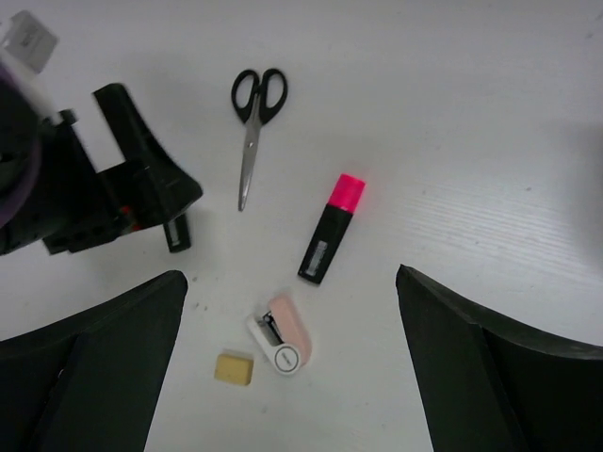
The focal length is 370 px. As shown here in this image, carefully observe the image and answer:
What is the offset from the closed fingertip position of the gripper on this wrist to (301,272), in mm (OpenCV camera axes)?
(4, 21, 195)

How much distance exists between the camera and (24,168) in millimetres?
169

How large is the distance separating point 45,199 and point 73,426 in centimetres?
19.4

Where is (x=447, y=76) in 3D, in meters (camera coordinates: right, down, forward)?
(0.139, -0.147, 0.358)

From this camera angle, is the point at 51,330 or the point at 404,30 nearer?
the point at 51,330

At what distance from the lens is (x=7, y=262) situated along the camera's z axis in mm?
447

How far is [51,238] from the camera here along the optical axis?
0.911ft

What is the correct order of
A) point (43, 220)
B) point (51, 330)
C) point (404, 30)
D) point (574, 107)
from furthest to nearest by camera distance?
1. point (404, 30)
2. point (574, 107)
3. point (43, 220)
4. point (51, 330)

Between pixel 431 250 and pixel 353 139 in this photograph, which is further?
pixel 353 139

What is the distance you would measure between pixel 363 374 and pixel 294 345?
6.6cm

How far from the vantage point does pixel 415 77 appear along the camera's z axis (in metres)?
0.366

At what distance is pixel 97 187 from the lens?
25.3 cm

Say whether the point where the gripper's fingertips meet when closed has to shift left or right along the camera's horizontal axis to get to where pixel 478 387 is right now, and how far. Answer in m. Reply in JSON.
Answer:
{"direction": "right", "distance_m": 0.043}

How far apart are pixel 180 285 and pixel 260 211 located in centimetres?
23.8

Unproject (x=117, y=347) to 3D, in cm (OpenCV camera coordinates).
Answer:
(-4.8, 3.1, 9.6)

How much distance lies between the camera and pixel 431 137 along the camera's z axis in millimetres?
350

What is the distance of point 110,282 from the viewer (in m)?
0.405

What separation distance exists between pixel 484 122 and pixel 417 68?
0.282 ft

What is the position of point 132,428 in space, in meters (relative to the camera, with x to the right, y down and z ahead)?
(-0.048, 0.056, 0.103)

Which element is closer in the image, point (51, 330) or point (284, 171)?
point (51, 330)

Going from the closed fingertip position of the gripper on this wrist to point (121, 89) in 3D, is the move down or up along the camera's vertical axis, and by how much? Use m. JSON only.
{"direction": "up", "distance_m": 0.112}

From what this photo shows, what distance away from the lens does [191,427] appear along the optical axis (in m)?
0.350

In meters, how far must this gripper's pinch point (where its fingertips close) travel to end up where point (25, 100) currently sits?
0.146

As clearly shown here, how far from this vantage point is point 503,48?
1.148 ft

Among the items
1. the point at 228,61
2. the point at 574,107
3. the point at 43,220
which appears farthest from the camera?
the point at 228,61

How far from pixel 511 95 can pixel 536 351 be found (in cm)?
34.4

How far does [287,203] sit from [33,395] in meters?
0.312
